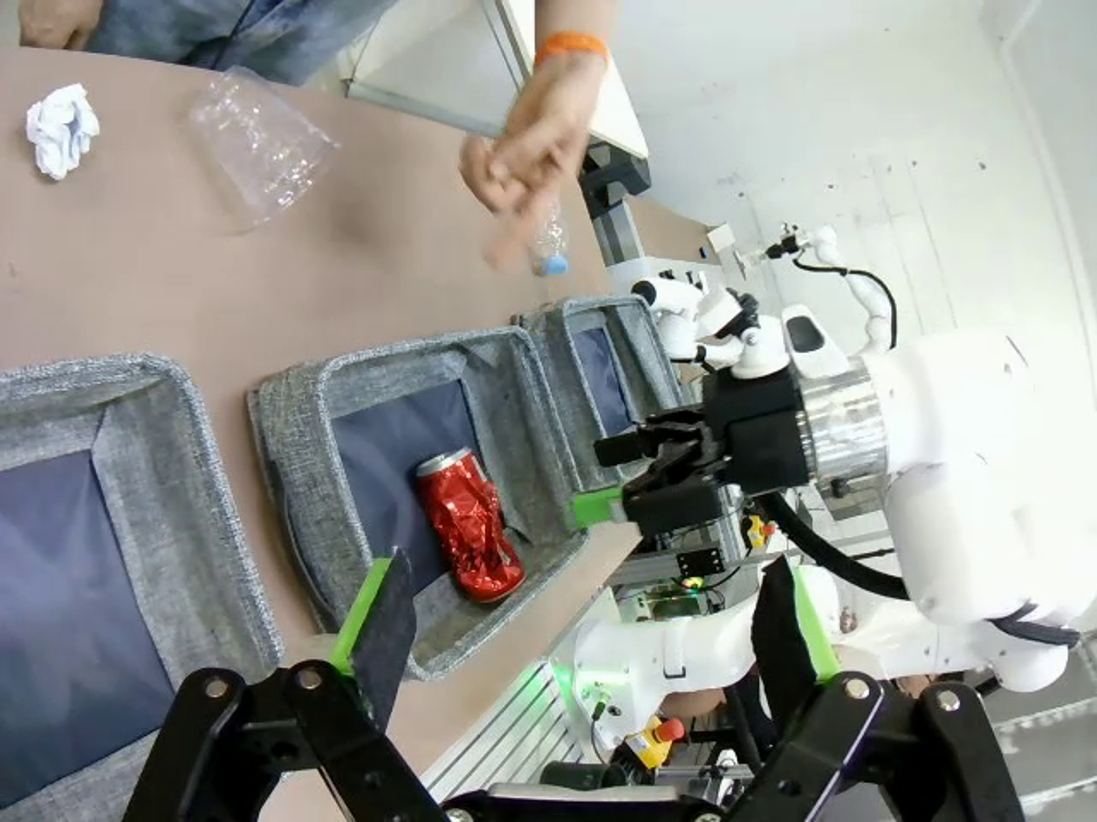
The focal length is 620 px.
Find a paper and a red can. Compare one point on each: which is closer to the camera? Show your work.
Paper: pixel (62, 124), depth: about 25.6 cm
Red can: pixel (458, 497), depth: about 50.2 cm
Comparison: 25.6 < 50.2
Closer to the camera: paper
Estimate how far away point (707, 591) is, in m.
2.330
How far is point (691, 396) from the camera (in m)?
1.932
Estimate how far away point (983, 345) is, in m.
0.354
